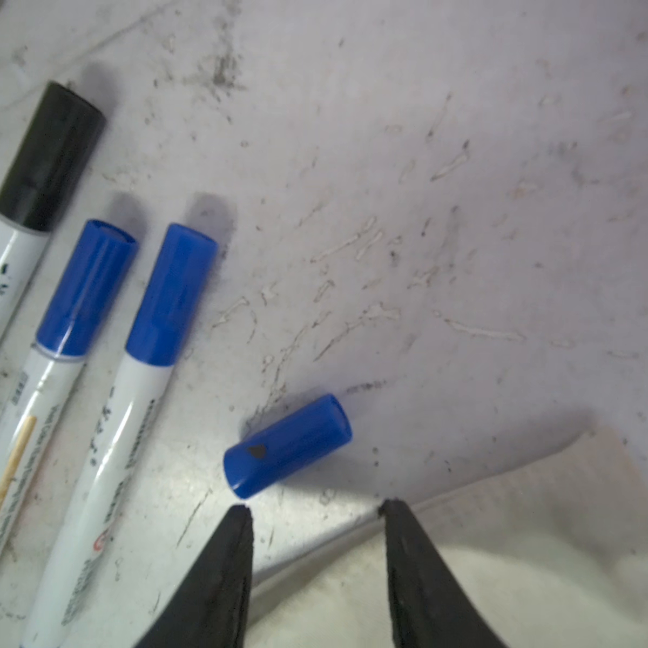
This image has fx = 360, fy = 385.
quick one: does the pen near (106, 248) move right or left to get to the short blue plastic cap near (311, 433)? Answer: right
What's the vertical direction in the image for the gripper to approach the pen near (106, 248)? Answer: up
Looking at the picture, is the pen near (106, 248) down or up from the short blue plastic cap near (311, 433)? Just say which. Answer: up
